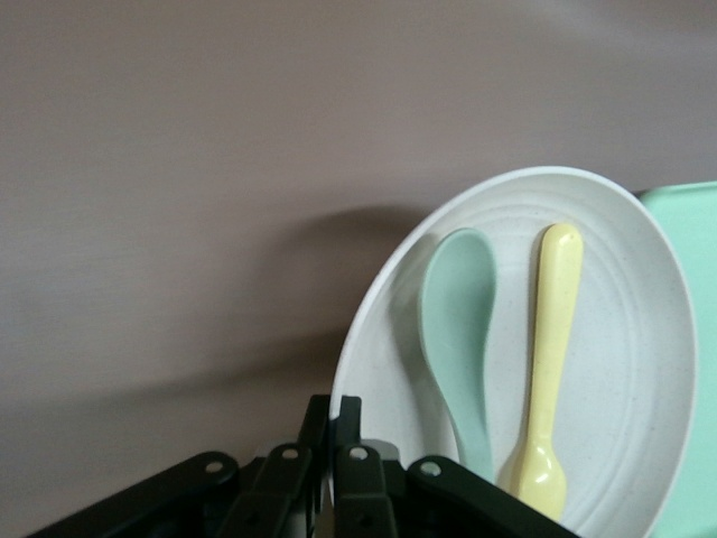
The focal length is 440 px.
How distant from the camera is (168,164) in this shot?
211mm

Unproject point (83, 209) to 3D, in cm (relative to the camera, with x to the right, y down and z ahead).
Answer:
(-13.1, -3.0, 20.2)

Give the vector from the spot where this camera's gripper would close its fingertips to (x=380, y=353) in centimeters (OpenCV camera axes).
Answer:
(1.7, -3.2, 0.0)

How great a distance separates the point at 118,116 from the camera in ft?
0.673

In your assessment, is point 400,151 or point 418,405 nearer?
point 418,405

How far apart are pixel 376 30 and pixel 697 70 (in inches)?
9.11

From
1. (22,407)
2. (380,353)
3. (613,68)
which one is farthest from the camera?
(613,68)

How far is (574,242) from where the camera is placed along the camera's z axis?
0.599 ft

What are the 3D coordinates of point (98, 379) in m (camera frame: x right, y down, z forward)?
(-0.127, 0.051, 0.206)

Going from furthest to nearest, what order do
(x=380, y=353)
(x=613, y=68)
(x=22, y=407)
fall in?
1. (x=613, y=68)
2. (x=22, y=407)
3. (x=380, y=353)

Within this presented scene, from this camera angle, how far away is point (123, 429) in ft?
0.690

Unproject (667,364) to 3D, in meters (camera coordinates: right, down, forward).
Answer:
(0.148, 0.044, 0.209)

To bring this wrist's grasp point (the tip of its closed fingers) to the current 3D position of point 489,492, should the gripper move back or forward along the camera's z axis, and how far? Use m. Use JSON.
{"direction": "back", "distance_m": 0.063}

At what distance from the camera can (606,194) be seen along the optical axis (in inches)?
6.91

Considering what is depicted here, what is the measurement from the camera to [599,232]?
0.190m

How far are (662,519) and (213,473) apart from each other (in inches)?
13.32

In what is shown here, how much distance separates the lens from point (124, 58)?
0.673ft

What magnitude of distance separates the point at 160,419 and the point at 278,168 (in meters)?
0.140

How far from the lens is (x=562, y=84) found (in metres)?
0.270

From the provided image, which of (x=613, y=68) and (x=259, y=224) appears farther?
(x=613, y=68)

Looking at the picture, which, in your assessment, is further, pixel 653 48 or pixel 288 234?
pixel 653 48

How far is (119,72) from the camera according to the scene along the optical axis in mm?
205

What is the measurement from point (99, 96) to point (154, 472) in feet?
0.604

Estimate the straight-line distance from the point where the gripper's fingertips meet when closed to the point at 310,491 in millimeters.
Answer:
48

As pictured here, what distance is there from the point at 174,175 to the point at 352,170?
9.0 centimetres

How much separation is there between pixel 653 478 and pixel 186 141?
27.7cm

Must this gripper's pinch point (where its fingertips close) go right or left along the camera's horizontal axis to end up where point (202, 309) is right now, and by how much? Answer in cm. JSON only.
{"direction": "left", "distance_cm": 7.0}
